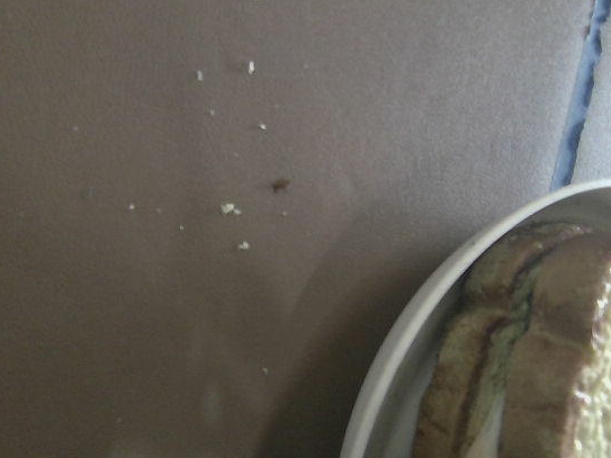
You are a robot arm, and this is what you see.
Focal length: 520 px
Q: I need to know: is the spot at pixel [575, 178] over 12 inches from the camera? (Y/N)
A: N
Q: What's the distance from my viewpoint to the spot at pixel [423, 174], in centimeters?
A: 17.1 centimeters
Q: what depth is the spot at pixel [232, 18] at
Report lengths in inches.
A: 5.5 inches
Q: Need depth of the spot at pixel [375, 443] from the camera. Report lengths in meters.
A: 0.164 meters
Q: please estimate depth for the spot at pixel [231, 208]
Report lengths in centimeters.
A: 14.4 centimeters
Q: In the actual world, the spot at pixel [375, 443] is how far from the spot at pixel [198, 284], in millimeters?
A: 76 millimeters
